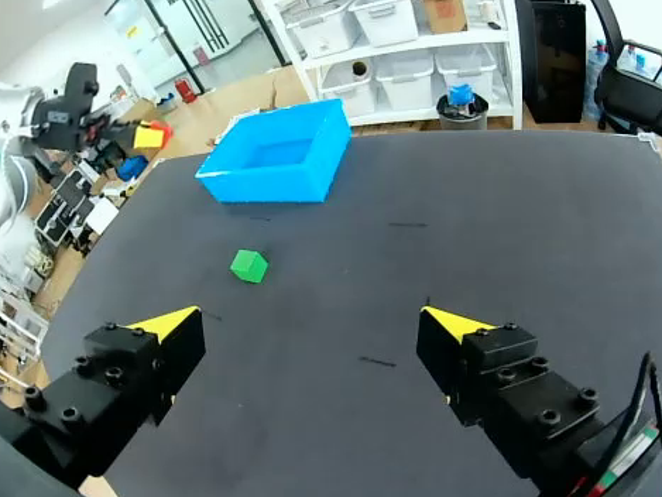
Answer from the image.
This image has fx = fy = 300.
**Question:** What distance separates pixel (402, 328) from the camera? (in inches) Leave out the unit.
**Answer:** 10.8

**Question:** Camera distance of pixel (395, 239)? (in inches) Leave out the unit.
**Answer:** 13.2

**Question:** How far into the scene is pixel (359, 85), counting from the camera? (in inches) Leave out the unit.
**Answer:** 54.1

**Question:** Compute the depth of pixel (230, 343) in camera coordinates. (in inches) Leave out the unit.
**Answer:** 13.0

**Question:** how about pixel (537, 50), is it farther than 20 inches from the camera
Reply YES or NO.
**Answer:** YES.

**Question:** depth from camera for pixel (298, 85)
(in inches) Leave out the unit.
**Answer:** 97.6

